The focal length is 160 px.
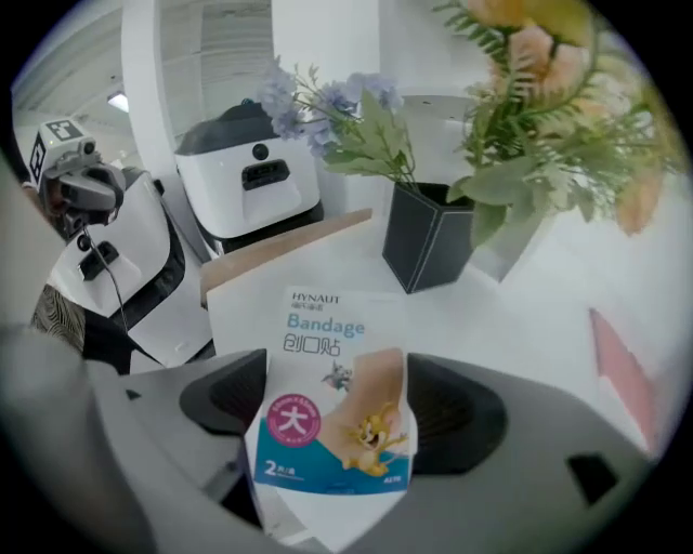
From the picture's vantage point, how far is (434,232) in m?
0.141

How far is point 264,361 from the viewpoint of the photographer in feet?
0.270

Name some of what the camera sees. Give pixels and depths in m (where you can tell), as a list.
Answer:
- black vase [440,248]: 0.158 m
- bandage packet [329,416]

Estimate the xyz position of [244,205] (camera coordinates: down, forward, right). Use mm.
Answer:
(-240, 475, -324)

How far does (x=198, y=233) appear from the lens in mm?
516

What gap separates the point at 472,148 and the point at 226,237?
658 millimetres

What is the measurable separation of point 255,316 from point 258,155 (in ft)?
1.678

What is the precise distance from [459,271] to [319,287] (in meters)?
0.197

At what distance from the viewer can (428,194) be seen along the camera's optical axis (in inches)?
7.21

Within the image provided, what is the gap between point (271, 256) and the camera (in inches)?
15.93

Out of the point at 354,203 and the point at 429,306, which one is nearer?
the point at 429,306

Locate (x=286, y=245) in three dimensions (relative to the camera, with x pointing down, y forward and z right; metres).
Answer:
(-0.088, 0.439, -0.152)

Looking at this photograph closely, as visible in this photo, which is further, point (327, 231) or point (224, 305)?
point (327, 231)

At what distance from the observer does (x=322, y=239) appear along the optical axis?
0.305 meters

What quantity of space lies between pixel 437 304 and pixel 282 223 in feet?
1.968

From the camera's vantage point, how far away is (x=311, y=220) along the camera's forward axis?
696mm

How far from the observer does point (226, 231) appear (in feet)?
1.614

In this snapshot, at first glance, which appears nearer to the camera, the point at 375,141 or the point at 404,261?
the point at 375,141
